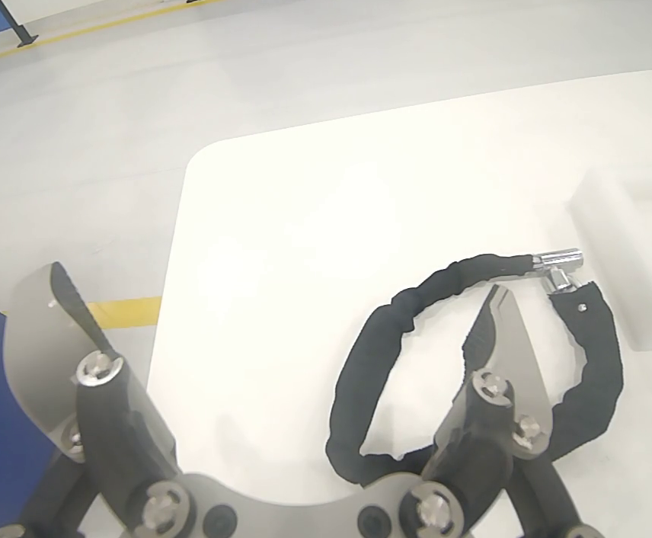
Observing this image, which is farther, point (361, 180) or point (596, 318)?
point (361, 180)

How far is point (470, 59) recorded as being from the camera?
1.683m

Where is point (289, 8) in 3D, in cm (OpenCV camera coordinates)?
(-22.2, -161.8, 220.9)

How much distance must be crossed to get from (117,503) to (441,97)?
1.757 metres

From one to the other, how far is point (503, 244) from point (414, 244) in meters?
0.084

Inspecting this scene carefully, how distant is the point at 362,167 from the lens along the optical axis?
1.463 ft

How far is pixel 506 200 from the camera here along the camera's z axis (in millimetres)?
392

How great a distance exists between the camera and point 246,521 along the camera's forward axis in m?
0.061

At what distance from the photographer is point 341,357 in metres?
0.318

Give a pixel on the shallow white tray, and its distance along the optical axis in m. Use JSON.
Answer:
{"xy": [604, 212], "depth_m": 0.325}

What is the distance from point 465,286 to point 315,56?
1905 millimetres

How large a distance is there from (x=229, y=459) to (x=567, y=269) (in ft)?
1.074

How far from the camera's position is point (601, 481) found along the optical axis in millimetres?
242

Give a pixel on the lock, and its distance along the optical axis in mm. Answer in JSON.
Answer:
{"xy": [362, 357], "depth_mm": 299}

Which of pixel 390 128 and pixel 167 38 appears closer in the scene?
pixel 390 128

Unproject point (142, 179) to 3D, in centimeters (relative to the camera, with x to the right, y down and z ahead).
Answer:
(-78.7, -38.4, 150.3)

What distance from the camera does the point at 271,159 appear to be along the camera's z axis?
0.476 metres

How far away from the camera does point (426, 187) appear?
0.416 m
